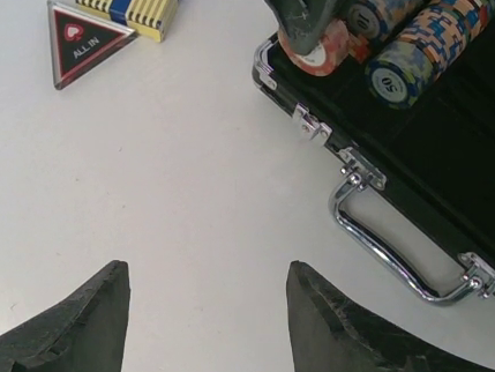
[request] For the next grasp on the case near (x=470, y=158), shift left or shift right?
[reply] right
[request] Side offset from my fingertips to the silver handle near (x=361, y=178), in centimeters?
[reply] right 9.3 centimeters
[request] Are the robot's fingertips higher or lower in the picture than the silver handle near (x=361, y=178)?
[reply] lower
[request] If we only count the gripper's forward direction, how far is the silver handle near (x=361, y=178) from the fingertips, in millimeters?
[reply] approximately 129 millimeters
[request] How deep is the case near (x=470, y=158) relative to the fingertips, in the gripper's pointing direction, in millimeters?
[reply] approximately 160 millimeters
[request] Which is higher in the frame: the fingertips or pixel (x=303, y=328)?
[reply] the fingertips
